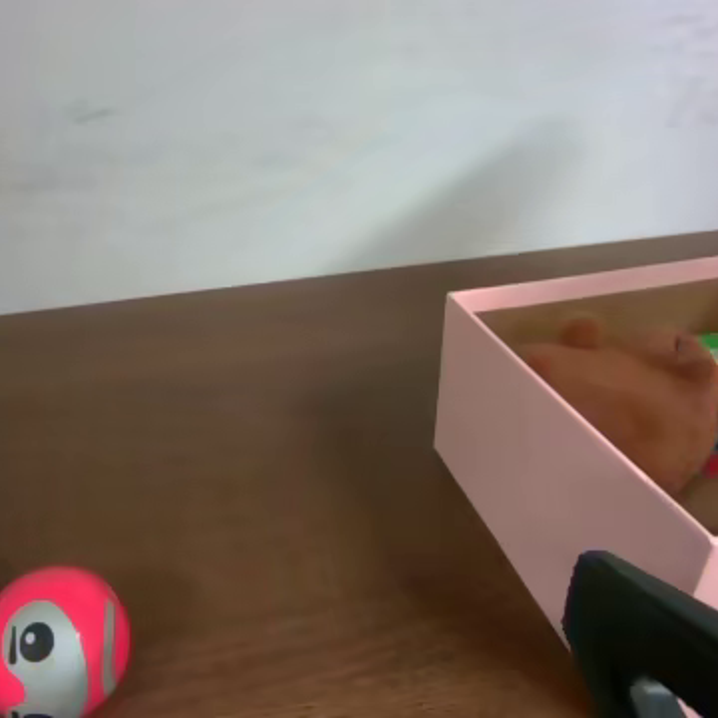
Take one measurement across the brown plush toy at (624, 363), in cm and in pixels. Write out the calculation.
Actual span ≈ 8.8 cm
Edges: (575, 318), (713, 445)
Span in the image = √((713 − 575)² + (445 − 318)²) = 188 px
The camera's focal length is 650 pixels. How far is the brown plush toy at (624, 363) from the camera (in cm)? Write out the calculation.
Distance = focal length × actual span ÷ span in the image = 650 × 8.8 ÷ 188 = 30.4 cm
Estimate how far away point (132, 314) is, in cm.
59.5
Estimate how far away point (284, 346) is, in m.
0.520
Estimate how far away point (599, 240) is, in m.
0.671
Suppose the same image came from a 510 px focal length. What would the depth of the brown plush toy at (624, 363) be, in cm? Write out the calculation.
Distance = focal length × actual span ÷ span in the image = 510 × 8.8 ÷ 188 = 23.9 cm
